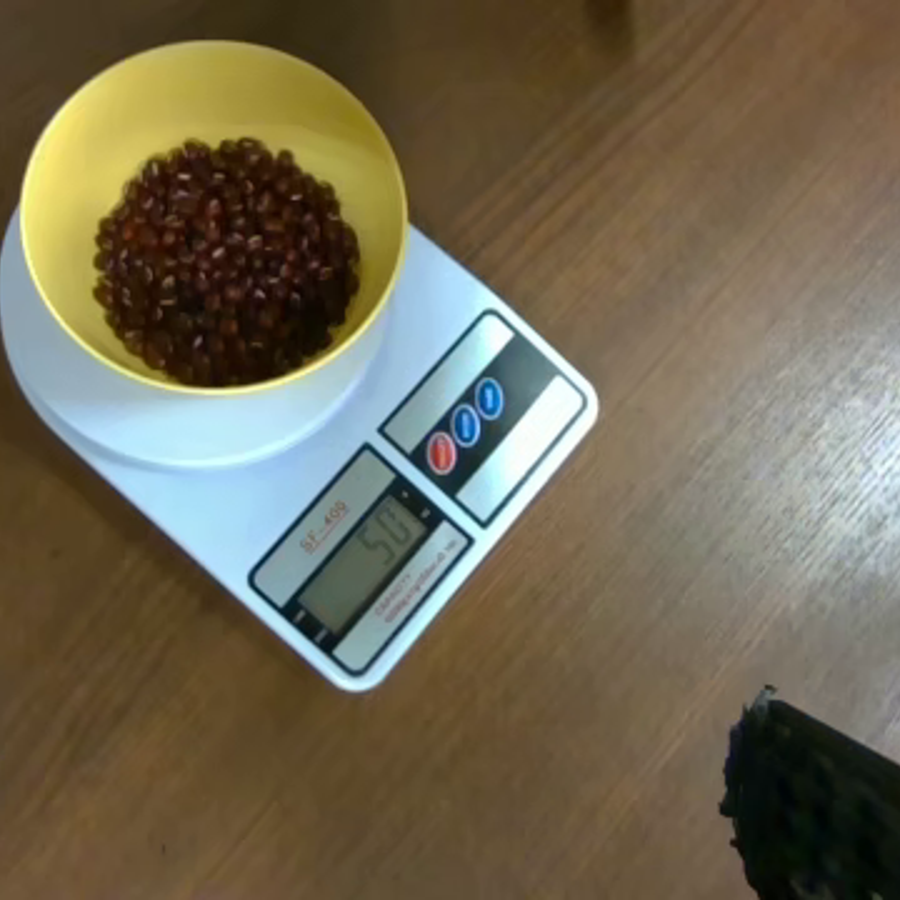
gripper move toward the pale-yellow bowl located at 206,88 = 2 in left / 2 in up / 9 in forward.
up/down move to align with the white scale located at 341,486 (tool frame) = 3 in down.
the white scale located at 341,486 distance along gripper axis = 8 in.
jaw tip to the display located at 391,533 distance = 8 in.
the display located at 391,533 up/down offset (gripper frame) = 4 in down.
